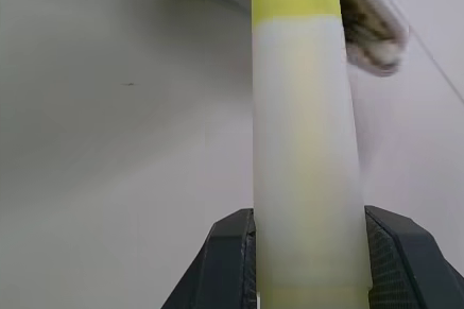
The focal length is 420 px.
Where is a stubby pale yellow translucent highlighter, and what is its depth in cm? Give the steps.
Location: (309, 210)
Edge pixels: (253, 128), (353, 124)
Span in pixels = sqrt((353 - 253)^2 + (128 - 124)^2) = 100 px
Real span: about 2.3 cm
Depth = focal length * real span / span in pixels = 420 * 2.3 / 100 = 9.7 cm
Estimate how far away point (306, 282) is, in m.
0.083
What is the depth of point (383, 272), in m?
0.076
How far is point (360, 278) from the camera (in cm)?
8.3
